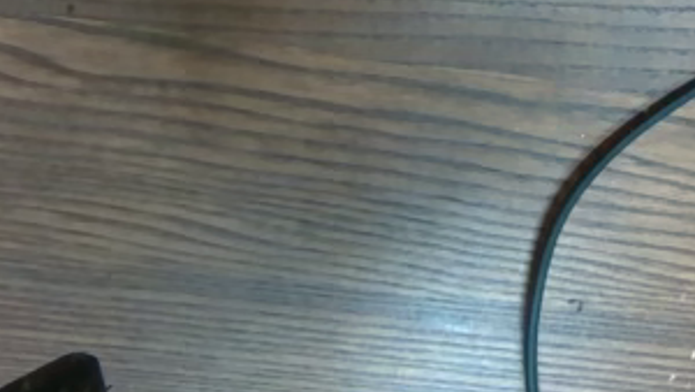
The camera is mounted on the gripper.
| sensor-to-pixel (72,247) distance | 0.242 metres |
| pixel (626,82) distance from lens | 0.201 metres |
| Distance (pixel (225,374), pixel (476,240)) | 0.092 metres |
| pixel (45,244) distance to camera | 0.242 metres |
| distance from camera to pixel (306,379) | 0.253 metres |
| pixel (476,240) camera distance | 0.226 metres |
| farthest of pixel (582,172) and pixel (225,374) | pixel (225,374) |
